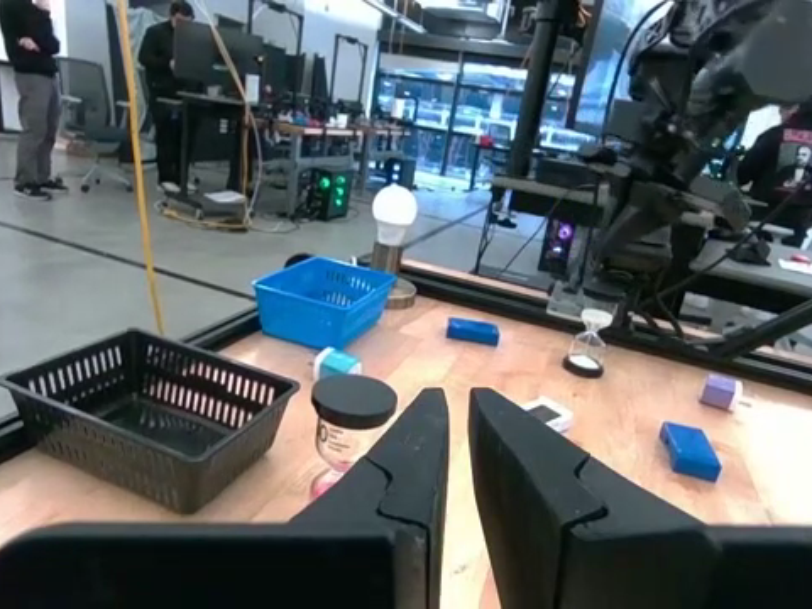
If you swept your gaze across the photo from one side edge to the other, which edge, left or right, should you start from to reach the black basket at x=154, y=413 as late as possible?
right

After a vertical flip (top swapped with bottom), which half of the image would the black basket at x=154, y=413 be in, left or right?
left

